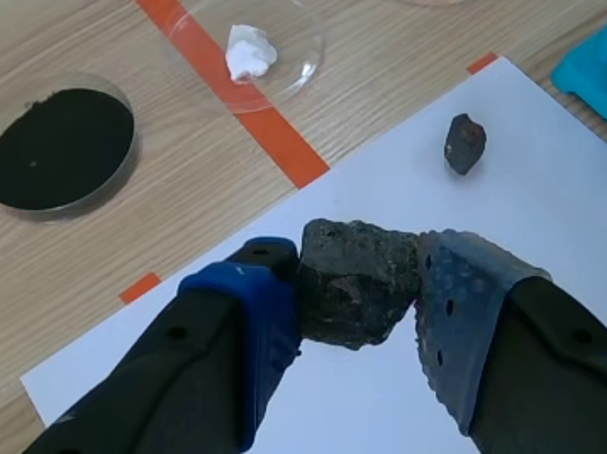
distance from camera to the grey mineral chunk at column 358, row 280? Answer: The depth is 127 millimeters.
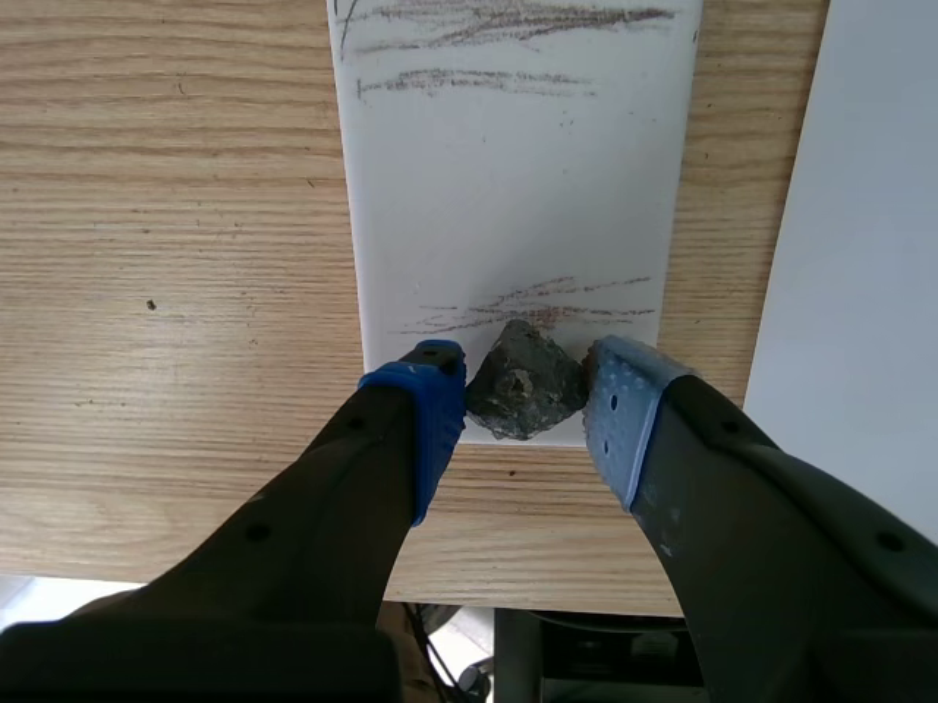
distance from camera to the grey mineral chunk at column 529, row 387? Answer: The depth is 125 millimeters.
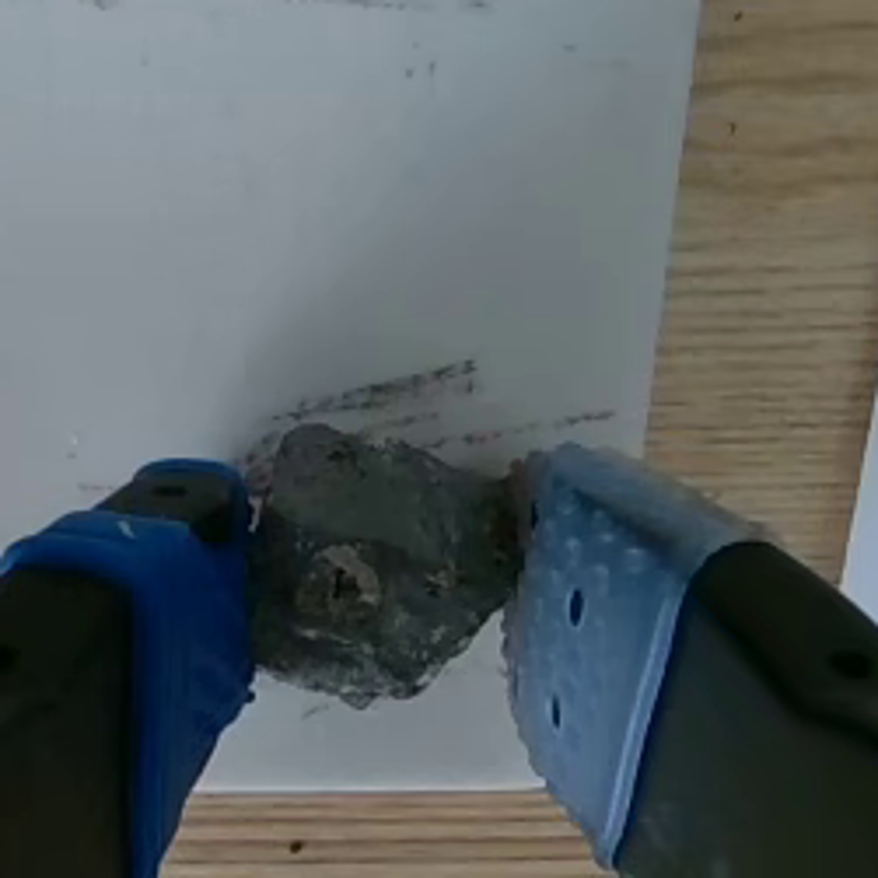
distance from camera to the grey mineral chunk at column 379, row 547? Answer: The depth is 126 millimeters.
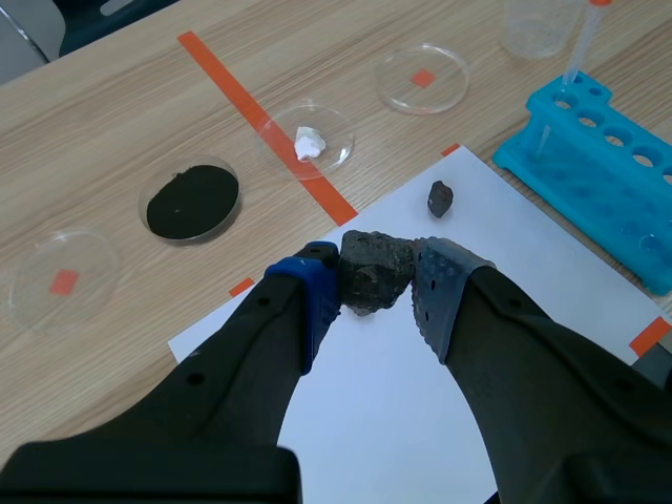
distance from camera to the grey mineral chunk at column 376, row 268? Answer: The depth is 126 millimeters.
